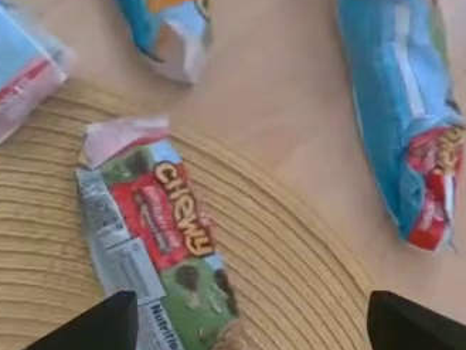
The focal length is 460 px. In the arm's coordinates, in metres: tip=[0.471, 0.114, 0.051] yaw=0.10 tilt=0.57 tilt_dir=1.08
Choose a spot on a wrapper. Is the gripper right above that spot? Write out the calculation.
Wrapper: at (156, 258)
Where the gripper would land: (206, 315)
Gap right in the picture ≈ -0.015 m
Gap up in the picture ≈ 0.017 m
Picture right, in the arm's axes = (cos(yaw), sin(yaw)) = (cos(0.10), sin(0.10)) = (0.995, 0.100)
Picture up, in the arm's axes = (-sin(yaw), cos(yaw)) = (-0.100, 0.995)
Move = gap right × picture right + gap up × picture up = -0.015 × (0.995, 0.100) + 0.017 × (-0.100, 0.995) = (-0.017, 0.015) m
New position = tip + move = (0.471, 0.114) + (-0.017, 0.015) = (0.454, 0.129) m
Length of the move = √((-0.017)² + 0.015²) = 0.023 m
Lined up (within 0.02 m)? 0.023 ≥ 0.02, so no
